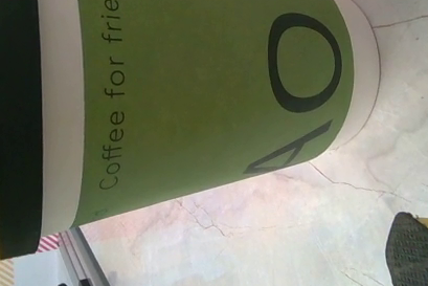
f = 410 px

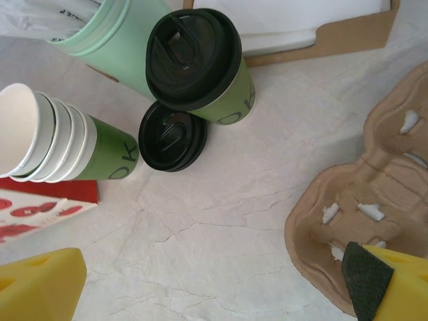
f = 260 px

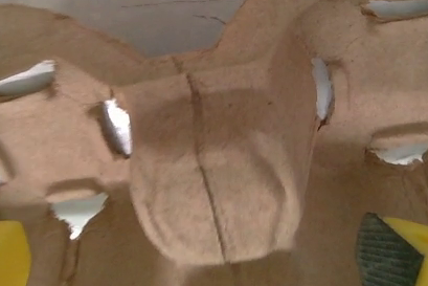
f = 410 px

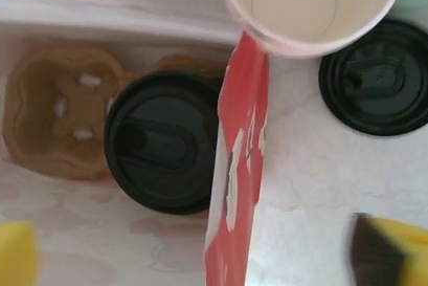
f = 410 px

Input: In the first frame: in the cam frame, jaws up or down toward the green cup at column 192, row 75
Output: Up.
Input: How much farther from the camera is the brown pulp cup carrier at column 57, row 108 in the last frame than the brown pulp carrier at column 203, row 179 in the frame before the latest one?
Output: 29.7 centimetres.
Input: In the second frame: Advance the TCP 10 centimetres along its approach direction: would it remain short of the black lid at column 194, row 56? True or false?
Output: True.
